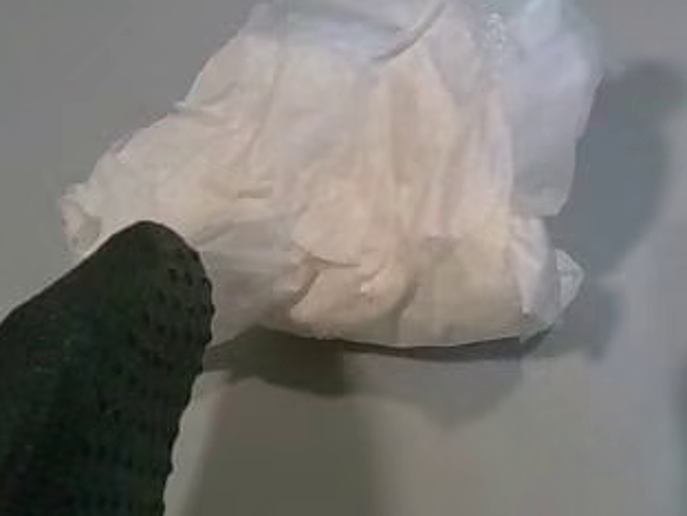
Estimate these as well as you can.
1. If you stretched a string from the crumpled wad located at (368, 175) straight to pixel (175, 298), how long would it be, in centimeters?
3
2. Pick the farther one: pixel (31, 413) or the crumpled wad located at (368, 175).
crumpled wad located at (368, 175)
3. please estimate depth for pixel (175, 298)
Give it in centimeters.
9
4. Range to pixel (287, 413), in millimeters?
123
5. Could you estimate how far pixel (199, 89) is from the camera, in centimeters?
12
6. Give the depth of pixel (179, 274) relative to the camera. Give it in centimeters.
9
